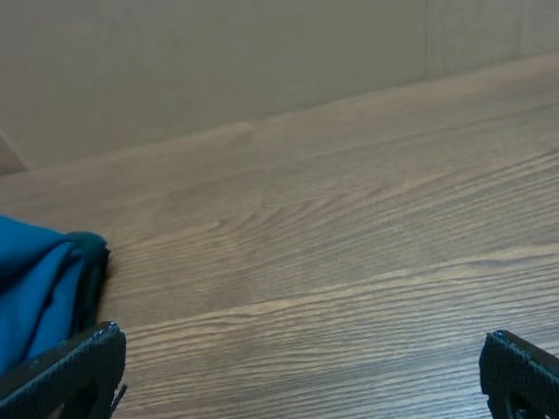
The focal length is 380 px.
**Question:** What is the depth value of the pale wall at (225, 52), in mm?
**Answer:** 555

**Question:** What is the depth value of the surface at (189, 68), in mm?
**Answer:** 567

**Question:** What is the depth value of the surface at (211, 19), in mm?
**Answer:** 529

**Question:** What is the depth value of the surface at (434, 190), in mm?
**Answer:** 368

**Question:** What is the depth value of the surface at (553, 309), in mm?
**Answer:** 242

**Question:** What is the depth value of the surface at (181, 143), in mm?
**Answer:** 601

